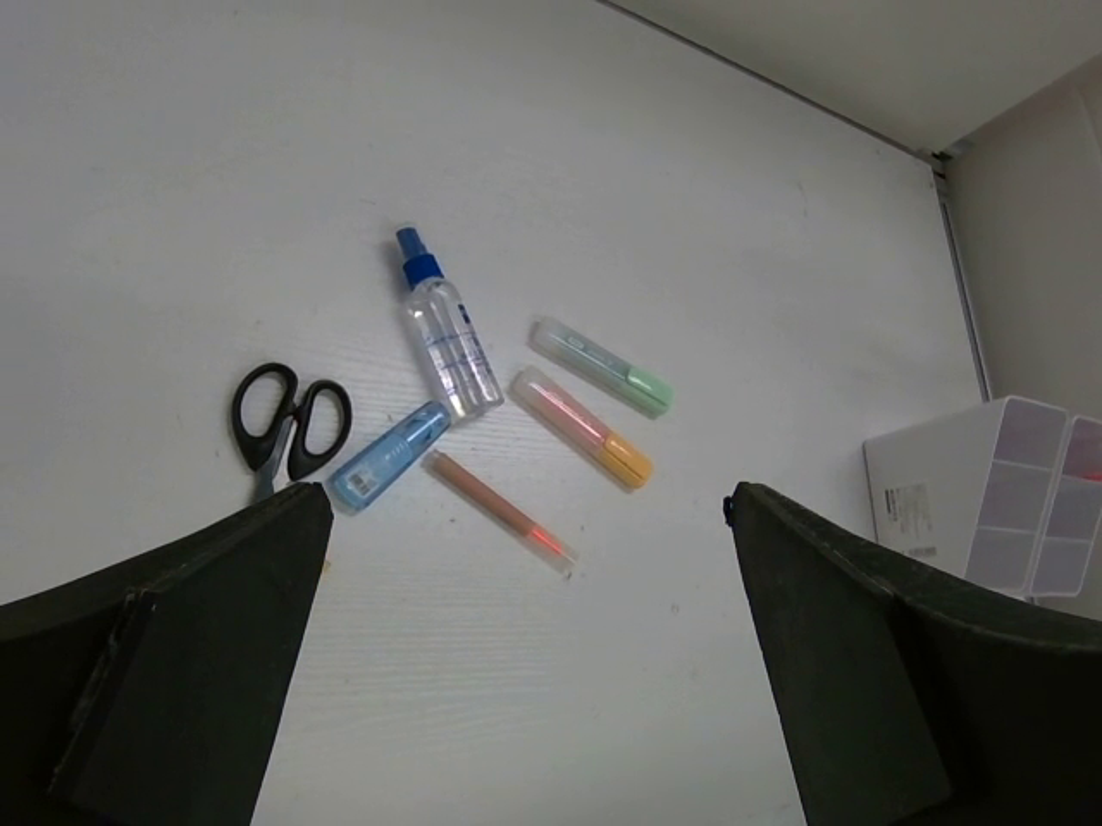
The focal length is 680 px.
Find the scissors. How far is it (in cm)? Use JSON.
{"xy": [262, 451], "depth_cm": 36.5}
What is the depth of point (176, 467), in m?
0.345
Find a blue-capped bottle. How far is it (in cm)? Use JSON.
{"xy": [453, 357], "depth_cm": 41.7}
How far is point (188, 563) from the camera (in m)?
0.097
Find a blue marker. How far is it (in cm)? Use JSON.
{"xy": [384, 460], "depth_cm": 38.8}
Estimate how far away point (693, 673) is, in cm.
47.0
